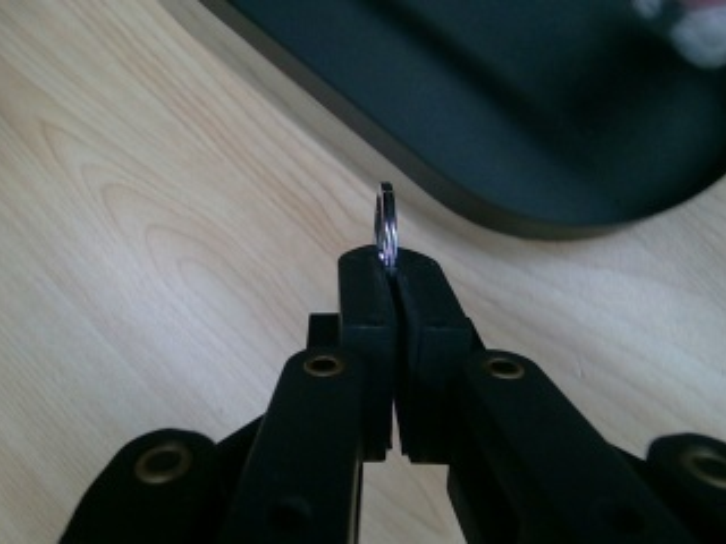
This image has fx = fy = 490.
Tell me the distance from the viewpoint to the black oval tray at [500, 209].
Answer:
177 millimetres.
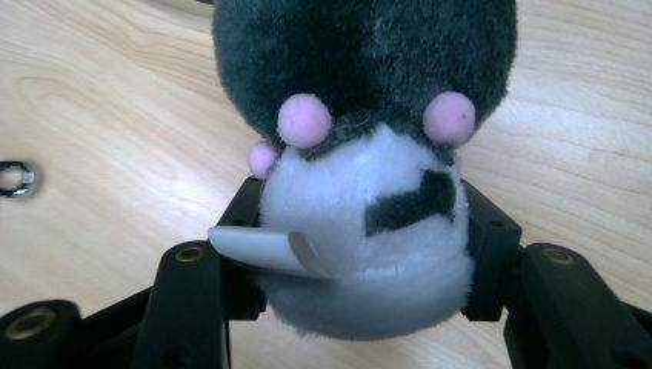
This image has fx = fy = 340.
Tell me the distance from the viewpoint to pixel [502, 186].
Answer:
163 millimetres.
